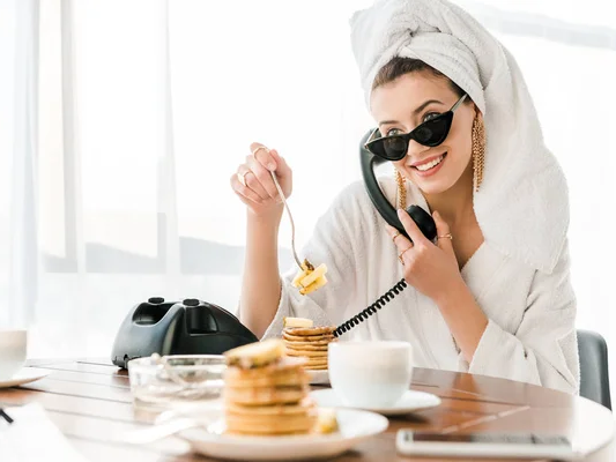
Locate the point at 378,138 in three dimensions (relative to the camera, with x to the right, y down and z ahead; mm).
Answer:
(164, -216, 1821)

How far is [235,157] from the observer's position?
9.19ft

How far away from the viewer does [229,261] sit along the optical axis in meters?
2.85

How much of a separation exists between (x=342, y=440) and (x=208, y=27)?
2.37m

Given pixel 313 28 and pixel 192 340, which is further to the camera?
pixel 313 28

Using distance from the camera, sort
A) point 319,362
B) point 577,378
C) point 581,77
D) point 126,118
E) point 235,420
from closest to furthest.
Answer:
1. point 235,420
2. point 319,362
3. point 577,378
4. point 126,118
5. point 581,77

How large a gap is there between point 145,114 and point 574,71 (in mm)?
2126

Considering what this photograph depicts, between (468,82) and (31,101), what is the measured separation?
140 cm

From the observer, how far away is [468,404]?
3.17ft

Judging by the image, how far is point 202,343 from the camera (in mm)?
1256

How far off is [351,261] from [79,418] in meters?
1.24

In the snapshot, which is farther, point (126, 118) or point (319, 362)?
point (126, 118)

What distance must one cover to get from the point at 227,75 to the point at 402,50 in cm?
113

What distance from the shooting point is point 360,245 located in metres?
2.05

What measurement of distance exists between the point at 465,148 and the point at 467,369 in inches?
20.2

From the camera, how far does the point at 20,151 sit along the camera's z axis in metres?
2.44

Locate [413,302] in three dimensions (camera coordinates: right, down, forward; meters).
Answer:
(0.27, 0.18, 1.99)

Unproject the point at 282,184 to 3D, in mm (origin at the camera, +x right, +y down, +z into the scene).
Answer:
(-54, -99, 1659)

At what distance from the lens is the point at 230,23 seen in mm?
2817

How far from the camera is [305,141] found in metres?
3.02

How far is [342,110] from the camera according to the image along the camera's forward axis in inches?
121

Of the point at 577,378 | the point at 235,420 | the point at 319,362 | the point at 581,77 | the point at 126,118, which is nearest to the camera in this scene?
the point at 235,420
